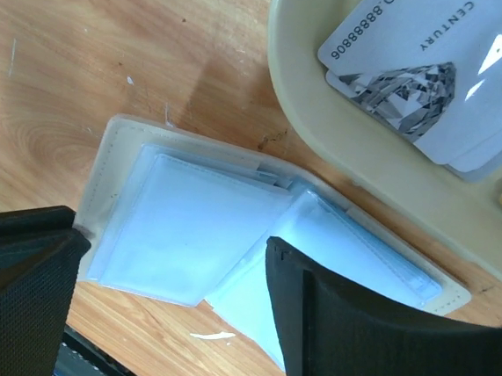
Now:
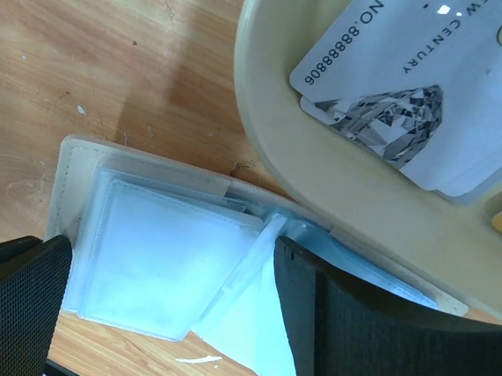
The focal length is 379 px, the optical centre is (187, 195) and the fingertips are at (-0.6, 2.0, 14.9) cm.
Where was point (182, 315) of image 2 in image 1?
[201, 281]
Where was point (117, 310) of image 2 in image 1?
[139, 279]
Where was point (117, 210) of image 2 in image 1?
[154, 184]
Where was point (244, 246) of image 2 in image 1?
[265, 217]
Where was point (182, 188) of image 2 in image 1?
[219, 162]
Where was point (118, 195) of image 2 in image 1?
[157, 169]
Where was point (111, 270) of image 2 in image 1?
[139, 240]
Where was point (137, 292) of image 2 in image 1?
[162, 261]
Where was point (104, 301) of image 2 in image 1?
[127, 270]
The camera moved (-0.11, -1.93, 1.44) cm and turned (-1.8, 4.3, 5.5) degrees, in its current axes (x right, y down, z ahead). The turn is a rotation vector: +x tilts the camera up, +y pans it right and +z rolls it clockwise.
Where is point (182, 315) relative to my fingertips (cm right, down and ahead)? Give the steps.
Match in image 1: (201, 281)
Lens distortion: small
With the camera's turn undone = (201, 281) rotated by (1.8, -4.3, -5.5) degrees = (180, 268)
Parallax in y = 268 - 315 = -47 px
Pixels from centre = 268 - 195 = 73 px
Depth = (focal length * move down - pixels from centre * move ahead) / parallax = (379 * (-1.93) - 73 * 1.44) / (-47) = (-731.47 - 105.12) / (-47) = -836.59 / (-47) = 17.8 cm
Right of the camera = (x - centre x) * depth / focal length = (182 - 187) * 17.8 / 379 = -0.2 cm
Down from the camera = (y - centre y) * depth / focal length = (315 - 195) * 17.8 / 379 = 5.6 cm
Offset = (right, down, depth) - fingertips = (-0.2, 5.6, 17.8) - (-0.6, 2.0, 14.9) = (0.4, 3.6, 2.9) cm
If I closed now, would that point be between the fingertips? no
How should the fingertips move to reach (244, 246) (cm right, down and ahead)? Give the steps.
Match in image 1: (265, 217)
Lens distortion: small
With the camera's turn undone = (265, 217) rotated by (1.8, -4.3, -5.5) degrees = (237, 199)
Parallax in y = 199 - 246 = -47 px
Pixels from centre = 199 - 195 = 4 px
Depth = (focal length * move down - pixels from centre * move ahead) / parallax = (379 * (-1.93) - 4 * 1.44) / (-47) = (-731.47 - 5.76) / (-47) = -737.23 / (-47) = 15.7 cm
Right of the camera = (x - centre x) * depth / focal length = (244 - 187) * 15.7 / 379 = 2.4 cm
Down from the camera = (y - centre y) * depth / focal length = (246 - 195) * 15.7 / 379 = 2.1 cm
Offset = (right, down, depth) - fingertips = (2.4, 2.1, 15.7) - (-0.6, 2.0, 14.9) = (3.0, 0.1, 0.8) cm
If I closed now, would that point be between the fingertips? maybe
